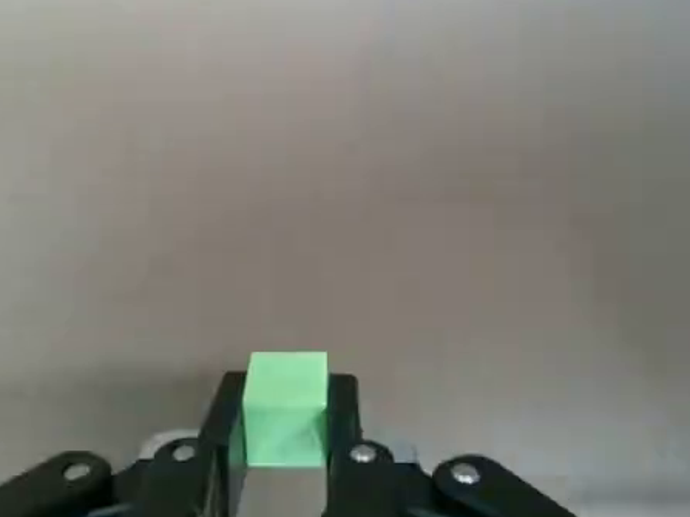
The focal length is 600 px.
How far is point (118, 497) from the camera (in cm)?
10.4
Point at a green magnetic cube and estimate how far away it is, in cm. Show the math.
Location: (284, 400)
Endpoints: (285, 354), (285, 466)
Apparent size = 466 - 354 = 112 px
Real size ≈ 2.6 cm
Distance from the camera = focal length · real size / apparent size = 600 · 2.6 / 112 = 13.9 cm
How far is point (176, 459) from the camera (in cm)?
10.7
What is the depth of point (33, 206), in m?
0.269
